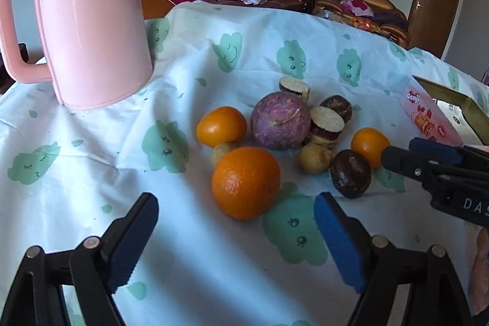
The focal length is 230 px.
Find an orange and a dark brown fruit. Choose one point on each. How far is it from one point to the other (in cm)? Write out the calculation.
Orange: at (245, 181), depth: about 12.8 cm
Dark brown fruit: at (349, 168), depth: about 15.5 cm
Difference in the image plane: about 8.0 cm
Depth difference = 15.5 - 12.8 = 2.7 cm
Total distance = sqrt(difference in the image plane^2 + depth difference^2) = sqrt(8.0^2 + 2.7^2) = 8.4 cm
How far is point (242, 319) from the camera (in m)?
0.096
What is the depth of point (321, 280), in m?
0.114
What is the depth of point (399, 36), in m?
2.435
